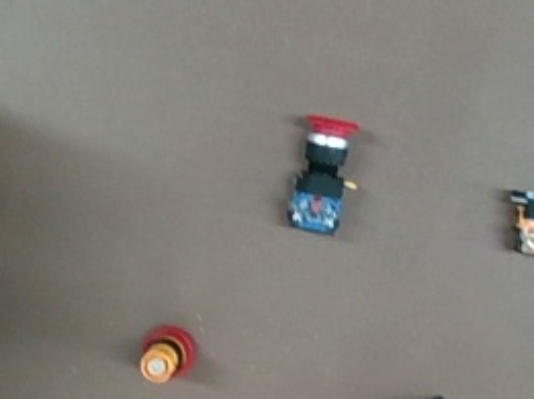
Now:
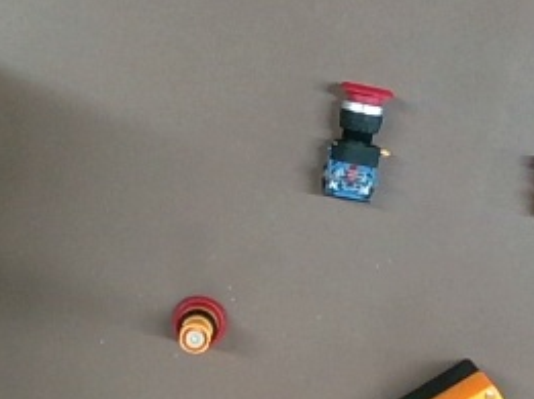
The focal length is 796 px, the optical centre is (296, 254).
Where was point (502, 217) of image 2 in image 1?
[472, 252]
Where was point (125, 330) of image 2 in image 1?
[96, 358]
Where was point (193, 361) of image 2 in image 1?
[162, 391]
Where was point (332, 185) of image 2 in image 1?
[296, 216]
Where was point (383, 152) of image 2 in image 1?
[348, 184]
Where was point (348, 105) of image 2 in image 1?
[314, 137]
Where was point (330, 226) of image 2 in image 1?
[298, 258]
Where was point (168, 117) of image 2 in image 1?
[140, 149]
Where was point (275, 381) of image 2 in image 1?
out of view
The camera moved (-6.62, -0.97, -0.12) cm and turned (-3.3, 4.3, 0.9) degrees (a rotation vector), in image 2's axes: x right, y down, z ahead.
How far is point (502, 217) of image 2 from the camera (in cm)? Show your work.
Match in image 1: (472, 252)
Lens distortion: small
Corrected for the turn = (472, 252) rotated by (3.3, -4.3, -0.9) degrees = (410, 204)
Shift in x = 410 - 502 = -92 px
Pixels from centre = 410 - 296 = 114 px
Depth = (focal length · move right - pixels from centre · move ahead) / shift = (796 · (-6.62) - 114 · (-0.12)) / (-92) = (-5269.52 - (-13.68)) / (-92) = -5255.84 / (-92) = 57.1 cm
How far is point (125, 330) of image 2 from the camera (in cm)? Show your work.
Match in image 1: (96, 358)
Lens distortion: small
Corrected for the turn = (96, 358) rotated by (3.3, -4.3, -0.9) degrees = (34, 317)
Shift in x = 34 - 125 = -91 px
Pixels from centre = 34 - 296 = -262 px
Depth = (focal length · move right - pixels from centre · move ahead) / shift = (796 · (-6.62) - (-262) · (-0.12)) / (-91) = (-5269.52 - 31.44) / (-91) = -5300.96 / (-91) = 58.3 cm
